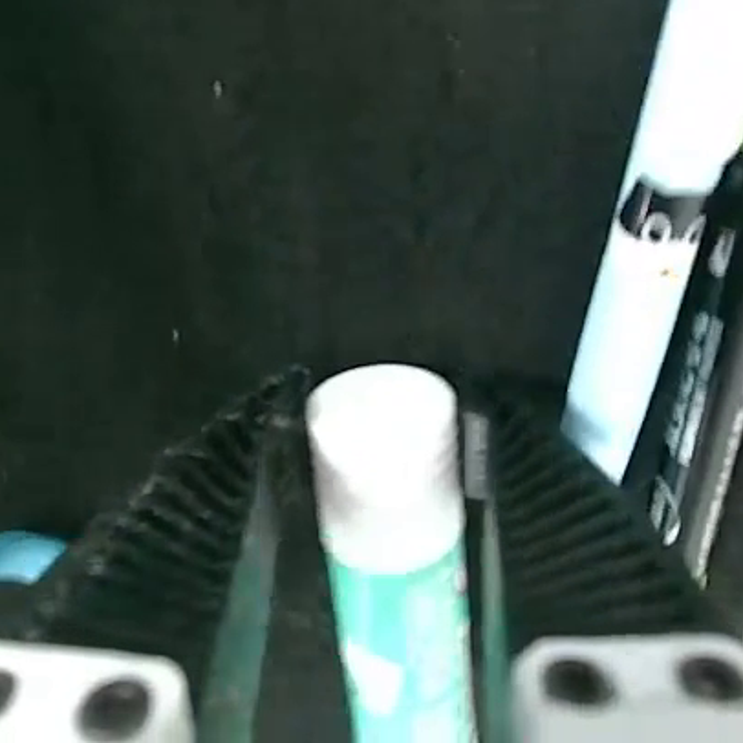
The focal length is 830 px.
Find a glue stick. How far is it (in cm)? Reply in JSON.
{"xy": [379, 418], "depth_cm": 12.1}
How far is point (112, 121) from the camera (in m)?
0.113
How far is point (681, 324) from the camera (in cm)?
12.1
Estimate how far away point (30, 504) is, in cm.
15.4
